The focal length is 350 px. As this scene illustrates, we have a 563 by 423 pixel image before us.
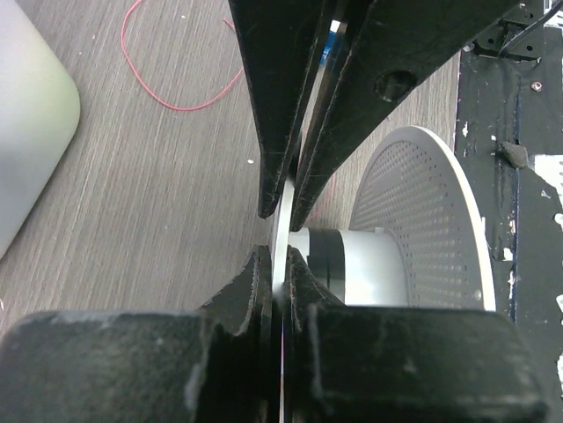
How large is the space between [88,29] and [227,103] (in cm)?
16.4

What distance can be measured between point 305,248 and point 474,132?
0.857 feet

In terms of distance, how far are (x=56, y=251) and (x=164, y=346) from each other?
0.32 m

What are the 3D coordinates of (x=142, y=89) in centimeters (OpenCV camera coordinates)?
(-13.6, -12.0, 33.2)

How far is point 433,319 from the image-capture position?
0.03m

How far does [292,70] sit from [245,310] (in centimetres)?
5.7

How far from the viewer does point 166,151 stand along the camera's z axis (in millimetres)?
319

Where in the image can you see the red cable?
(186, 109)

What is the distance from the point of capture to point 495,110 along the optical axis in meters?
0.34

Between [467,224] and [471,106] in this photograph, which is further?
[471,106]

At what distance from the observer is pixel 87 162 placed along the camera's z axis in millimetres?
313

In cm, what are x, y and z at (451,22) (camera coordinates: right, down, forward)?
(3.0, -3.3, 6.0)

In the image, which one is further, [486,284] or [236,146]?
[236,146]

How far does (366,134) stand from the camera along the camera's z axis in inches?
3.68

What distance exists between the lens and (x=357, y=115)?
8.8 centimetres

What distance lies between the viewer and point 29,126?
249mm

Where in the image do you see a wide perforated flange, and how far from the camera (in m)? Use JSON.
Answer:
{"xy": [422, 219], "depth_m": 0.148}

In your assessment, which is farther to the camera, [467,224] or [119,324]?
[467,224]

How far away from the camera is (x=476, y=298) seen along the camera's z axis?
107 mm
